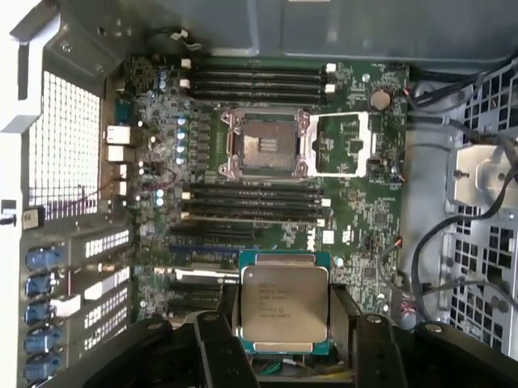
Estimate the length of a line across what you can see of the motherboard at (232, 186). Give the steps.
True span ≈ 28.7 cm
Opposite edges: (133, 186), (401, 186)
Span in pixels = 401 - 133 = 268 px
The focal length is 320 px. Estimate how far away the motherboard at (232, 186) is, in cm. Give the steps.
Distance = focal length · true span / span in pixels = 320 · 28.7 / 268 = 34.3 cm
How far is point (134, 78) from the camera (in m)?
0.344
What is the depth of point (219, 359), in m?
0.082
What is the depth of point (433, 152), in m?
0.352
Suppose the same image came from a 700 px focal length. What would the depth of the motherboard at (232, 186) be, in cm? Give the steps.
Distance = focal length · true span / span in pixels = 700 · 28.7 / 268 = 75.0 cm
